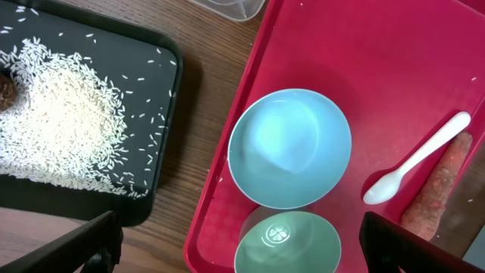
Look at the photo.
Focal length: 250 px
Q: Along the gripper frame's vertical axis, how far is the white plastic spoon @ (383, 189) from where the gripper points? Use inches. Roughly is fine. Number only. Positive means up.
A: -5
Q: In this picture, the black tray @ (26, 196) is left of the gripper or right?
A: left
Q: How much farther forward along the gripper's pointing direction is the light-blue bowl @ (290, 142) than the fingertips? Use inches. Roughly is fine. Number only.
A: 7
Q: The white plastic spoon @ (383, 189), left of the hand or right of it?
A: right
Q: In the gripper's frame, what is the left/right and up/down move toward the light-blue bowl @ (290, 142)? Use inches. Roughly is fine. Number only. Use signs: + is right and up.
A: [2, -2]
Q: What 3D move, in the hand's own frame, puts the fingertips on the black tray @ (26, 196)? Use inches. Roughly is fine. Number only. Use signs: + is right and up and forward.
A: [-8, -3, 5]
